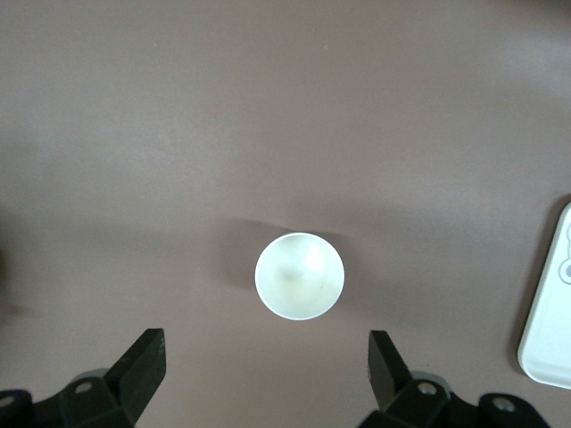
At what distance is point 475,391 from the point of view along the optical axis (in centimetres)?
40.6

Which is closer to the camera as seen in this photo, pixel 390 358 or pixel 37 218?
pixel 390 358

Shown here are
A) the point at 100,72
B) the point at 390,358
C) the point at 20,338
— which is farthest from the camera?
the point at 20,338

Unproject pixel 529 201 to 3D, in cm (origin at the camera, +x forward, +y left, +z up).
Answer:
(38.5, -27.1, 1.9)

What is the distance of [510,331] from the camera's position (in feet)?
1.311

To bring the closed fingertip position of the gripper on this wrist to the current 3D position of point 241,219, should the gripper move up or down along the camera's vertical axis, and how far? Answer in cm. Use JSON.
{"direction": "up", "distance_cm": 6.0}

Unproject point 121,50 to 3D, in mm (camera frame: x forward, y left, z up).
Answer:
(353, 171, 173)

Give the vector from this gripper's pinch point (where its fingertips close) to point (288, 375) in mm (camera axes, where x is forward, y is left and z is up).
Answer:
(231, -11, -119)

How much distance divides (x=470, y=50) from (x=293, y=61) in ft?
0.625

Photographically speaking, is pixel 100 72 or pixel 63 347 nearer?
pixel 100 72

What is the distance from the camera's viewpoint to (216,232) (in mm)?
375

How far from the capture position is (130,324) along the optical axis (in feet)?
1.255

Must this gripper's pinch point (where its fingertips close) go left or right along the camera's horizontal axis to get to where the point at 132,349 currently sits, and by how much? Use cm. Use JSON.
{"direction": "left", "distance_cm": 4.8}

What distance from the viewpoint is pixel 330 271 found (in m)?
0.311

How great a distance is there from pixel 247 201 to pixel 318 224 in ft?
0.263

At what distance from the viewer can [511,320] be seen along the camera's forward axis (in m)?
0.398

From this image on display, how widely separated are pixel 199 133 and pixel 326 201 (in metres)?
0.154

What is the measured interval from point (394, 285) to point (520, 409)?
0.992 ft

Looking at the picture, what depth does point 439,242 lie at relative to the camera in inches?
15.18

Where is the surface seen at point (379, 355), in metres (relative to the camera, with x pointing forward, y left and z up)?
(0.130, -0.034, -0.052)

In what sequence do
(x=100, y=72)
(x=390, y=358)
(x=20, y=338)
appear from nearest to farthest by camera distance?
(x=390, y=358) < (x=100, y=72) < (x=20, y=338)

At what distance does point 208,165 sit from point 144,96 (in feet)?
0.315

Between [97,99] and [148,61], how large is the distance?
0.066m

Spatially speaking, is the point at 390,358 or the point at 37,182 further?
the point at 37,182

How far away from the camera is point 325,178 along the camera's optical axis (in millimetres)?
374

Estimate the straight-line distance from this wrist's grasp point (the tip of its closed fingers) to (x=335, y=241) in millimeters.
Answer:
229

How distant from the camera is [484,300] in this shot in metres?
0.394
